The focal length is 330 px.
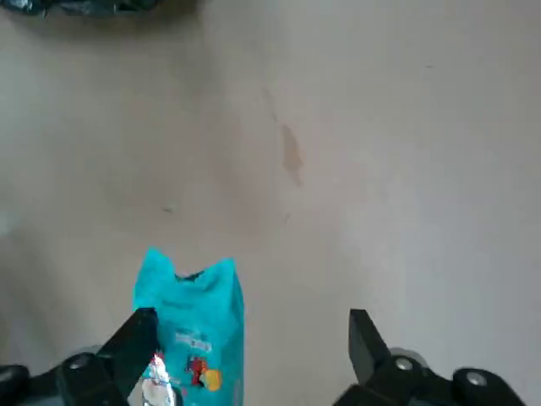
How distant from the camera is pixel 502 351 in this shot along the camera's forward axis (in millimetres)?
493

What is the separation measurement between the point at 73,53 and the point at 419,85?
446 mm

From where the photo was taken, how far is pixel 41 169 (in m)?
0.498

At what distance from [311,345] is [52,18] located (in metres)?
0.596

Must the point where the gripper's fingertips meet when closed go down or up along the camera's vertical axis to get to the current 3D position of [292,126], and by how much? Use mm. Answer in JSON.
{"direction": "up", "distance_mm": 156}

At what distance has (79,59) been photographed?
434 millimetres

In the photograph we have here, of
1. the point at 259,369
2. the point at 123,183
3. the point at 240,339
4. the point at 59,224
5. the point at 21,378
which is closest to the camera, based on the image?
the point at 21,378

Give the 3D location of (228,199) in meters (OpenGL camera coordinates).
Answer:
(-0.062, 0.012, -0.472)

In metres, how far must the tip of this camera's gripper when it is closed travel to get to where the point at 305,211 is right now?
0.315

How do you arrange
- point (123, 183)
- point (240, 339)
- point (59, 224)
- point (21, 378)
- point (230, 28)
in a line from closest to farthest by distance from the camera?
point (21, 378), point (240, 339), point (230, 28), point (123, 183), point (59, 224)

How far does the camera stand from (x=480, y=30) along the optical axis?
0.364 metres

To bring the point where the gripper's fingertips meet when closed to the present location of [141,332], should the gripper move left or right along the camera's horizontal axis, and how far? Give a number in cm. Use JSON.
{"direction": "left", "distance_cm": 4.2}

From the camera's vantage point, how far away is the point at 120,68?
16.98 inches

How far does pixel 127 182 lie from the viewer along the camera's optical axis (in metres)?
0.485

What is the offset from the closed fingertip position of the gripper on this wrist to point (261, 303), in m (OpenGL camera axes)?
(-0.008, -0.102, -0.366)

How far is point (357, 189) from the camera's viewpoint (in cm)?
44.2

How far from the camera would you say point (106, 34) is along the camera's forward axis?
0.418m

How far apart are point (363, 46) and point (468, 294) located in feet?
1.220

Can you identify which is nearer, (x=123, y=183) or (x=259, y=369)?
(x=123, y=183)

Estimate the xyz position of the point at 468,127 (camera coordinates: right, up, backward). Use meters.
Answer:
(0.241, 0.098, -0.398)

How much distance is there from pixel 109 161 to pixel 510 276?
595 millimetres

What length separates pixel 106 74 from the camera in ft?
1.430

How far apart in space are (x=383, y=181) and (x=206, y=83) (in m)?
0.264

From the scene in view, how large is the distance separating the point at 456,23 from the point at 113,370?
0.450 m

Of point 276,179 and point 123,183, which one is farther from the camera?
point 123,183

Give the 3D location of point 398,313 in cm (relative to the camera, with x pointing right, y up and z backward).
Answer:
(19.2, -16.0, -49.6)

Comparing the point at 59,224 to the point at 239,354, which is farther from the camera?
the point at 59,224
